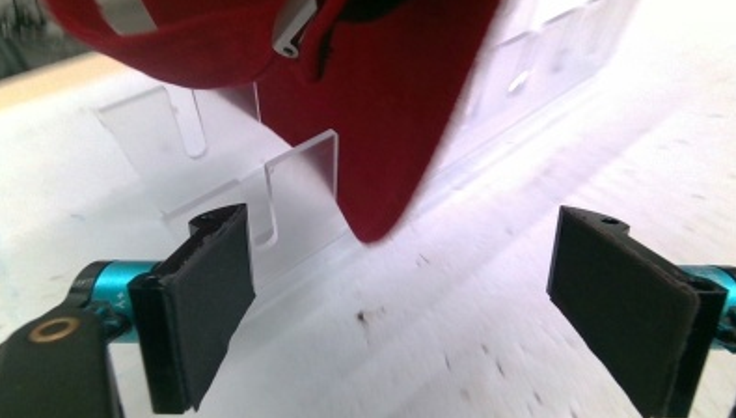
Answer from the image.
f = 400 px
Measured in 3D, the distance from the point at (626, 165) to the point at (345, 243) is 16.9 cm.
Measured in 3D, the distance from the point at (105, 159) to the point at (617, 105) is 31.8 cm.
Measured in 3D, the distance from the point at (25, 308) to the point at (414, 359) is 16.5 cm.
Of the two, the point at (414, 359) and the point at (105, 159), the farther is the point at (105, 159).
